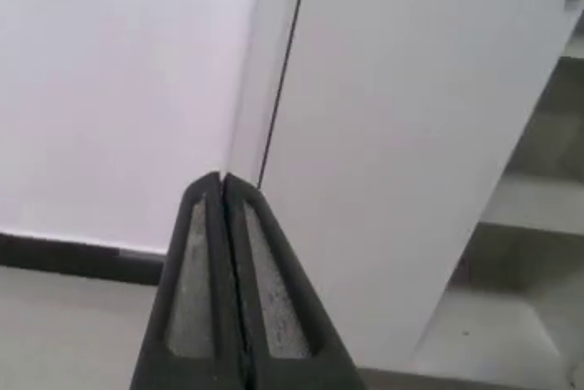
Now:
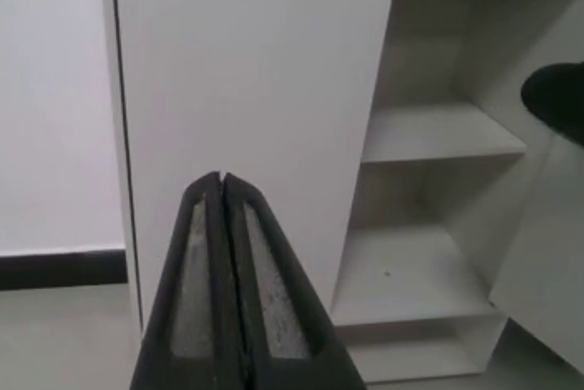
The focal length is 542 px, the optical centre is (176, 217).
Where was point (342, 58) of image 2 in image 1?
[488, 121]
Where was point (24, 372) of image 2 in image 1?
[94, 358]
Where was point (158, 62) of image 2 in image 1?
[315, 93]
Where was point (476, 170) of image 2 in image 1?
[576, 249]
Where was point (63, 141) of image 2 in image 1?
[174, 147]
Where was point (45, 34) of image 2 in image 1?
[183, 44]
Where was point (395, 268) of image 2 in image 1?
[475, 329]
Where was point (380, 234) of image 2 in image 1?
[462, 294]
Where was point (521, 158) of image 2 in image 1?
out of view
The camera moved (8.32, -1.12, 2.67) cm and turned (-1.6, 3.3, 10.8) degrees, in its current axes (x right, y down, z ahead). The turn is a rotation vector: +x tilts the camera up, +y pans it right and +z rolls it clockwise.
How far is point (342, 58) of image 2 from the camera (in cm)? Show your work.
Same point in image 1: (488, 121)
Lens distortion: small
Without the rotation = (488, 121) rotated by (1.6, -3.3, -10.8) degrees = (426, 56)
Parallax in x = 426 − 342 = 84 px
Pixels from centre = 426 − 176 = 250 px
Depth = (focal length × move right − pixels from centre × move ahead) ÷ parallax = (542 × 8.32 − 250 × 2.67) ÷ 84 = (4509.44 − 667.5) ÷ 84 = 3841.94 ÷ 84 = 45.7 cm
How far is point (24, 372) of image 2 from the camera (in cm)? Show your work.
Same point in image 1: (94, 358)
Lens distortion: small
Without the rotation = (94, 358) rotated by (1.6, -3.3, -10.8) degrees = (89, 359)
Parallax in x = 89 − 24 = 65 px
Pixels from centre = 89 − 176 = -87 px
Depth = (focal length × move right − pixels from centre × move ahead) ÷ parallax = (542 × 8.32 − (-87) × 2.67) ÷ 65 = (4509.44 − (-232.29)) ÷ 65 = 4741.73 ÷ 65 = 72.9 cm
